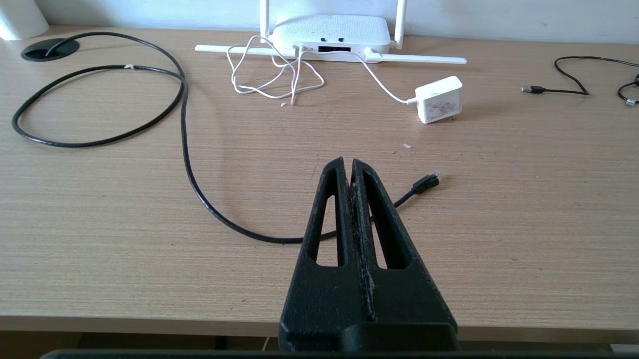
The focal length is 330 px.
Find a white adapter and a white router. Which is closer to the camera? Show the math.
White adapter: at (439, 98), depth: about 43.0 cm
White router: at (331, 36), depth: about 57.1 cm
Comparison: 43.0 < 57.1
Closer: white adapter
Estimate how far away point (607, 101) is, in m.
0.516
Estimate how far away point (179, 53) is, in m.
0.561
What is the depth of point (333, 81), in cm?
51.6
